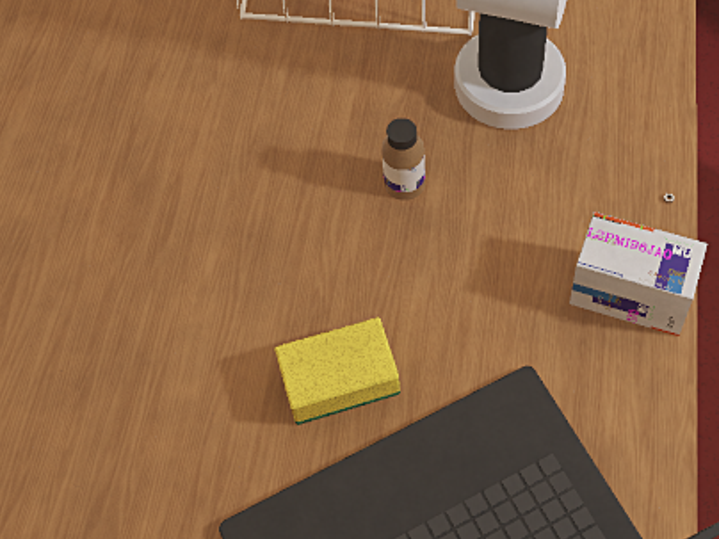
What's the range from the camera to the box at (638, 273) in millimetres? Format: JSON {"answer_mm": 1071}
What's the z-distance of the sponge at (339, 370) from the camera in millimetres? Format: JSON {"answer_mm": 1087}
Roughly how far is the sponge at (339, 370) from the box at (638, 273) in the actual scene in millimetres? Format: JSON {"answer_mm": 292}
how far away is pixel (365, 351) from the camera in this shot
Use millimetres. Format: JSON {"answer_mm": 1094}
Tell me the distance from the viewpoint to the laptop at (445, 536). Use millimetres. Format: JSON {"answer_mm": 1031}
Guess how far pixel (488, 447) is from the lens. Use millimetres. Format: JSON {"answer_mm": 1069}
